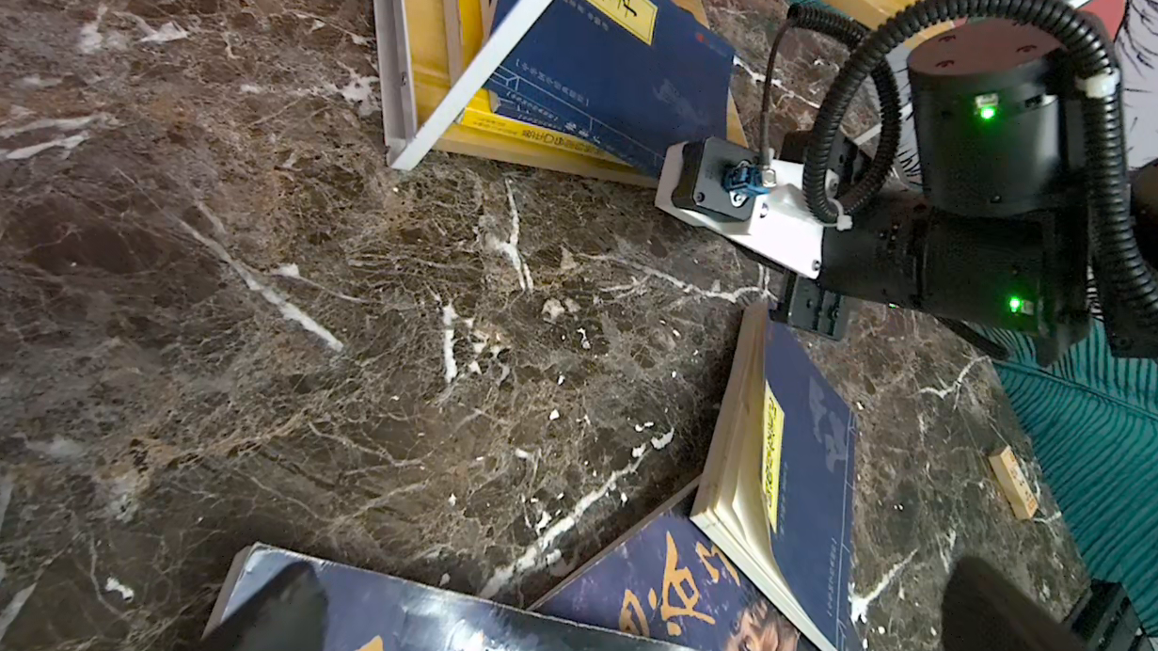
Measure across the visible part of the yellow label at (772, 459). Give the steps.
Real span ~ 8.5 cm
Opposite edges: (770, 529), (774, 397)
Span in pixels = sqrt((774 - 770)**2 + (529 - 397)**2) = 132 px
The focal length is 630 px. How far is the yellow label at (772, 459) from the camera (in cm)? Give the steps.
Distance = focal length * real span / span in pixels = 630 * 8.5 / 132 = 40.6 cm
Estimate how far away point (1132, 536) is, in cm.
71.5
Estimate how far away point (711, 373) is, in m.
0.446
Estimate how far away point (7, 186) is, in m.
0.243
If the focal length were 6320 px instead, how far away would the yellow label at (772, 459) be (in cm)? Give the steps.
Distance = focal length * real span / span in pixels = 6320 * 8.5 / 132 = 407.0 cm
